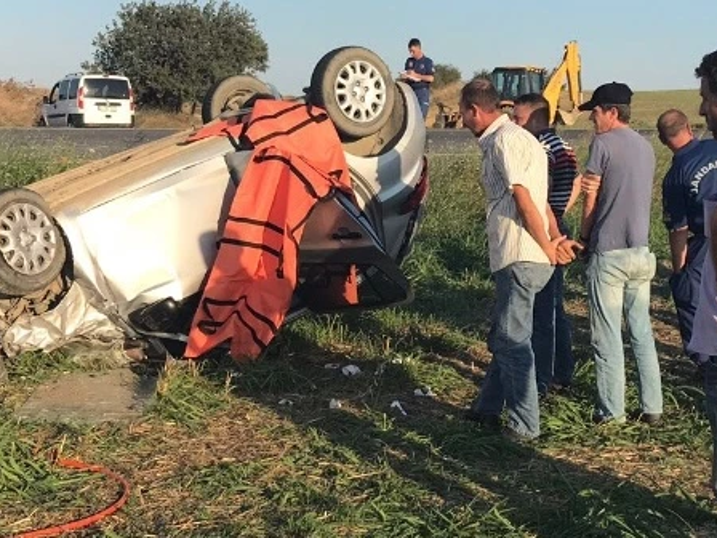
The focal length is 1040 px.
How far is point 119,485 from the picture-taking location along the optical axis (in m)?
4.37

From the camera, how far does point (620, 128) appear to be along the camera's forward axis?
5351 millimetres

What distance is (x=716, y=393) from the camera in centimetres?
314

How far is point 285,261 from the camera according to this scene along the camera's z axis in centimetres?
605

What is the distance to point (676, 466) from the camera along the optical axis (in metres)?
4.76

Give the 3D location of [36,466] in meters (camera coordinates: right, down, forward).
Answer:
(-1.37, 0.84, 4.40)

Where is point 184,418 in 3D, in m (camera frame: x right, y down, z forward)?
(-0.88, 0.76, 5.25)

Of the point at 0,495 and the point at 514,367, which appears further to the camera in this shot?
the point at 514,367

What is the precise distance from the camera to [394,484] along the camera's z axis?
436cm

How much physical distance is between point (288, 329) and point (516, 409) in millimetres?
2354

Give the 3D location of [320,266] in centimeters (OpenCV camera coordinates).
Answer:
(-23, -1, 642)

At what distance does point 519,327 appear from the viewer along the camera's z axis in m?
4.94

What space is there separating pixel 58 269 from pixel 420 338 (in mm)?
2701

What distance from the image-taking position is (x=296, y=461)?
186 inches

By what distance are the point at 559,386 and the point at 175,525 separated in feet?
9.29

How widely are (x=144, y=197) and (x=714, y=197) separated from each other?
3.70m

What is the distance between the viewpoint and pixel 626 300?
215 inches

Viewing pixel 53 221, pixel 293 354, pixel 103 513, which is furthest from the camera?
pixel 293 354

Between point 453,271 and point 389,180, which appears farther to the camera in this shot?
point 453,271

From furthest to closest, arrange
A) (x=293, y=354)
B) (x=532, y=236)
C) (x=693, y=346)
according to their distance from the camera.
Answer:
(x=293, y=354) → (x=532, y=236) → (x=693, y=346)

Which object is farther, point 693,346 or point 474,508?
point 474,508

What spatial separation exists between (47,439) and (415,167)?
3337mm

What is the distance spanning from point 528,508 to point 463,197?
28.0ft
